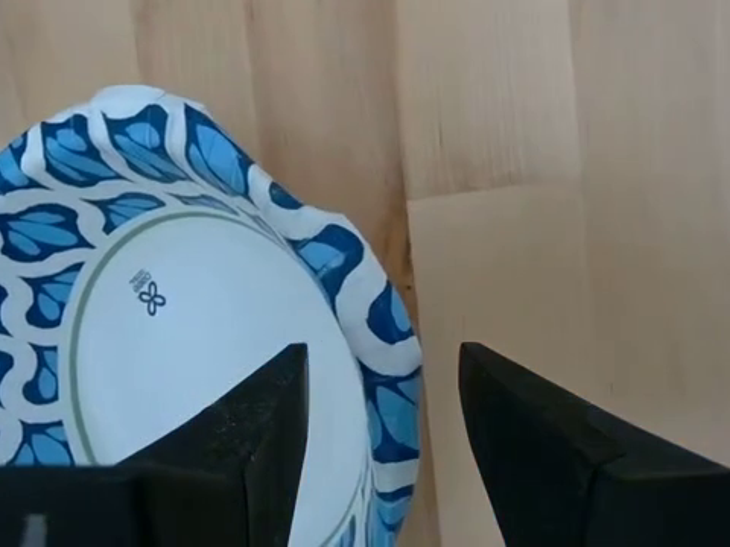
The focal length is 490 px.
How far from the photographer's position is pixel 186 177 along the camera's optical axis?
12.9 centimetres

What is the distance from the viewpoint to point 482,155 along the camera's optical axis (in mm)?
130

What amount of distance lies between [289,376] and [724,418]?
0.103 metres

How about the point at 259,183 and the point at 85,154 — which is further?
the point at 85,154

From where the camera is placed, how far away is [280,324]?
15.4 cm

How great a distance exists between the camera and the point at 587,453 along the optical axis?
62 millimetres

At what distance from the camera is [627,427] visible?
69mm

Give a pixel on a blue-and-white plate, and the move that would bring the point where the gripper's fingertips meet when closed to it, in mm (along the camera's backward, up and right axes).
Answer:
(149, 348), offset (-67, -8, -84)

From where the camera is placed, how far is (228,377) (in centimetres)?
16.5

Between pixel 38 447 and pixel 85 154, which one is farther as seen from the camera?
pixel 38 447

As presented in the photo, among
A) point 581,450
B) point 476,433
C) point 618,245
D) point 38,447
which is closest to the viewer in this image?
point 581,450

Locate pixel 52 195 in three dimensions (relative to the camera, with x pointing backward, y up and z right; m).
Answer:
(-0.145, 0.024, -0.095)

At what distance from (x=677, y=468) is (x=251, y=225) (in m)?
0.121

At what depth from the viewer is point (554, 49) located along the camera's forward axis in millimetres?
121

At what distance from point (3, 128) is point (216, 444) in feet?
0.672

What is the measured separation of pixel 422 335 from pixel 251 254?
58 mm

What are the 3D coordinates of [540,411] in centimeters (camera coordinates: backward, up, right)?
(-7.4, -2.0, 2.6)

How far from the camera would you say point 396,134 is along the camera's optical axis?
138 millimetres
